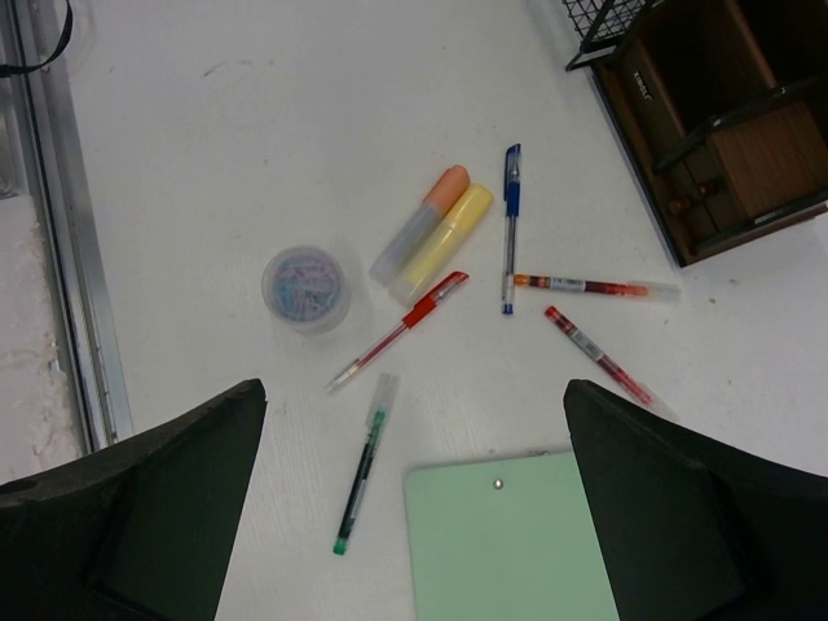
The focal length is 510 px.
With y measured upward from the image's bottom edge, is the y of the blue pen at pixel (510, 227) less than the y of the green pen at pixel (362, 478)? no
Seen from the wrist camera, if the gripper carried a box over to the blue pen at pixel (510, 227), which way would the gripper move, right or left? right
